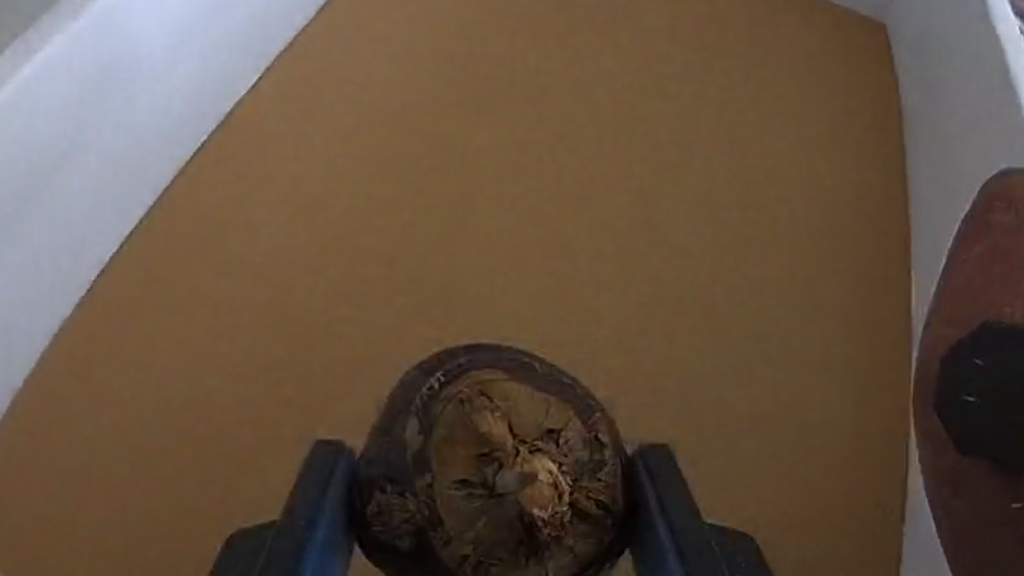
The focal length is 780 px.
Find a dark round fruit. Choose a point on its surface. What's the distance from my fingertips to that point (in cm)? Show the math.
Where the fingertips would meet: at (484, 467), depth ≈ 13.1 cm
Dark round fruit: at (492, 507), depth ≈ 9.4 cm
Forward = object depth − fingertip depth = 9.4 − 13.1 = -3.7 cm
Right of the fingertips ≈ 0.1 cm
Down from the fingertips ≈ -0.5 cm
Straight-line distance = √(forward² + right² + down²) = √((-3.7)² + 0.1² + (-0.5)²) = 3.7 cm
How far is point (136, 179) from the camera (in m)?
0.262
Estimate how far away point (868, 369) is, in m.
0.262
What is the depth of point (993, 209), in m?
0.107
